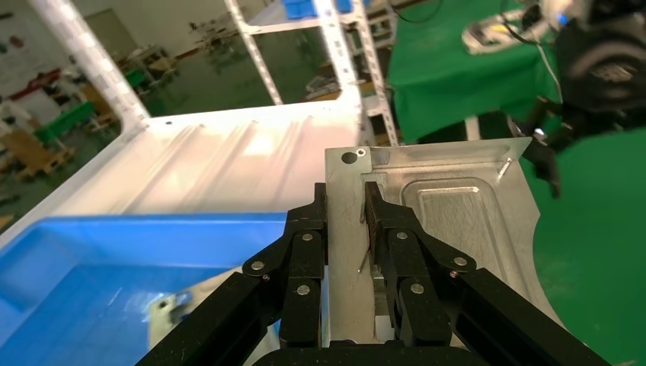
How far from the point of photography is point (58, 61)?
4363mm

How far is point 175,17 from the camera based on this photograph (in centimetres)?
499.9

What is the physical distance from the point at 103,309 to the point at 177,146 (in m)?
0.332

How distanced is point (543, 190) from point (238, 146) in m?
0.586

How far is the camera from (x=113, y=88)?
663 mm

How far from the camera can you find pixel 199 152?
583 mm

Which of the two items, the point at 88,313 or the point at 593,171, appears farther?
the point at 593,171

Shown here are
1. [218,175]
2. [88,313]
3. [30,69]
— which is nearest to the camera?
[88,313]

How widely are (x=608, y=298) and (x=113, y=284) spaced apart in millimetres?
660

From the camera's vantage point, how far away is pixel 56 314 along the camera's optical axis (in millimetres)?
378

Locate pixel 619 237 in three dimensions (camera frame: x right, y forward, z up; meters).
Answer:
(0.472, 0.524, -0.080)

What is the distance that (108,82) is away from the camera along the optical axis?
656 mm

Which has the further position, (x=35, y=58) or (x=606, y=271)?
(x=35, y=58)

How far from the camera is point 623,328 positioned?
433 mm

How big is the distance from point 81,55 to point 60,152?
137.56 inches

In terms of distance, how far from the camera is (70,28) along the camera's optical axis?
59.6cm

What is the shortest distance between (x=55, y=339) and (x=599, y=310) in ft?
2.233

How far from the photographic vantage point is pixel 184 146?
0.618 meters

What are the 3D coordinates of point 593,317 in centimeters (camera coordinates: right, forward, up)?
(37.2, 45.4, -18.0)

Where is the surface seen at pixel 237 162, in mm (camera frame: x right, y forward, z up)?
(-138, 529, 40)

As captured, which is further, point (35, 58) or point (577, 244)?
point (35, 58)

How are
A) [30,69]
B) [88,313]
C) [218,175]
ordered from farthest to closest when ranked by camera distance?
1. [30,69]
2. [218,175]
3. [88,313]

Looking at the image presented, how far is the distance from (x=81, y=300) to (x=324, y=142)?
0.375 meters
